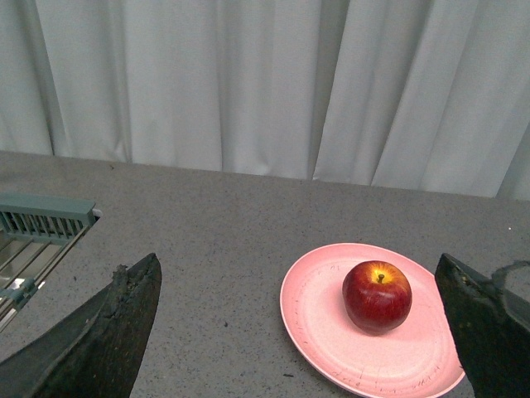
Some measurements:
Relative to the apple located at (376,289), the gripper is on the left.
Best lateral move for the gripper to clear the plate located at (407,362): left.
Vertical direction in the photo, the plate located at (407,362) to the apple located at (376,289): up.
